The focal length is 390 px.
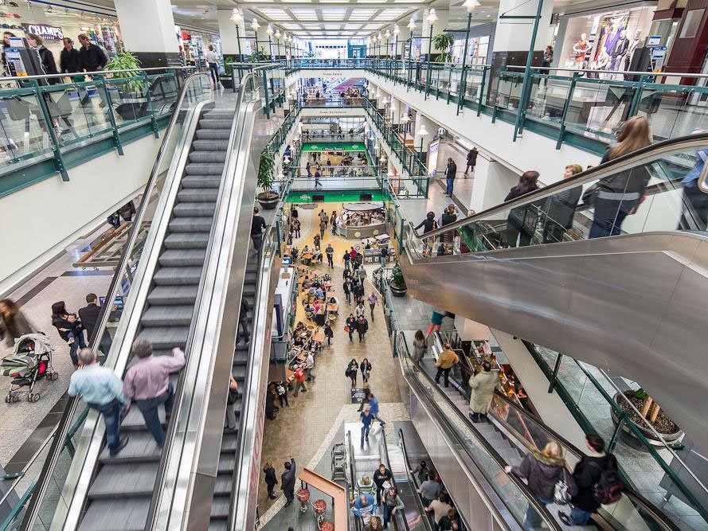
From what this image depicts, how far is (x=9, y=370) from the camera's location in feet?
25.5

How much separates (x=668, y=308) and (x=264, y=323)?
6753mm

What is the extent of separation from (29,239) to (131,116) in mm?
3302

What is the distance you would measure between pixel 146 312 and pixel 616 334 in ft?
17.6

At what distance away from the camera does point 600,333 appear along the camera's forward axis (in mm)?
2951

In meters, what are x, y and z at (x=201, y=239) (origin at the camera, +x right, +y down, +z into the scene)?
(-2.37, -0.41, 5.96)

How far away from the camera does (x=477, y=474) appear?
17.8ft

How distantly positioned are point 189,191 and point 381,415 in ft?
25.3

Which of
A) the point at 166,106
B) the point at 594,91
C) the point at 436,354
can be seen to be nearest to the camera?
the point at 594,91

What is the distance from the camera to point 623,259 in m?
2.71

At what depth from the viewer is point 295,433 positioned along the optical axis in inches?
400

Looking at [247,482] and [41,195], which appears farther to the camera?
[247,482]

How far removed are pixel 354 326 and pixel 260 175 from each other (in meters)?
5.95

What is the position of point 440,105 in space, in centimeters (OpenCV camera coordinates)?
(275, -510, 1236)

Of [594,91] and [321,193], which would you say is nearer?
[594,91]

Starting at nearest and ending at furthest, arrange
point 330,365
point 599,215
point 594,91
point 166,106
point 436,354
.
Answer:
1. point 599,215
2. point 594,91
3. point 166,106
4. point 436,354
5. point 330,365

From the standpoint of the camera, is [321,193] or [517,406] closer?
[517,406]

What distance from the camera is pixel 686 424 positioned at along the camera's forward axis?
2.18 m

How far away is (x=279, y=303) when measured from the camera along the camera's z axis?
34.4 feet

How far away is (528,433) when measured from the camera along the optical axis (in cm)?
504

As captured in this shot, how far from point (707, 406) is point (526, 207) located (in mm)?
2688

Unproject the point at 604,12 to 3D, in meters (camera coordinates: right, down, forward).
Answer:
(9.26, -9.40, 14.52)

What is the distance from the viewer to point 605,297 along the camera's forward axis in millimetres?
2875
